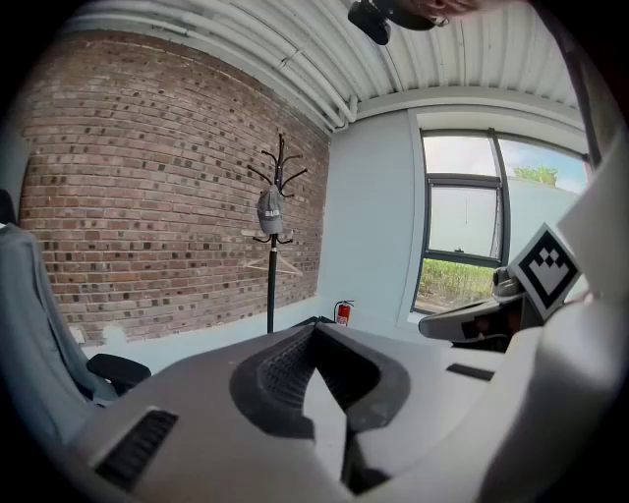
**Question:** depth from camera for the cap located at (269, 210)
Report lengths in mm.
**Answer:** Roughly 796 mm

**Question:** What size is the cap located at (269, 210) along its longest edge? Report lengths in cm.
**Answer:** Roughly 25.7 cm

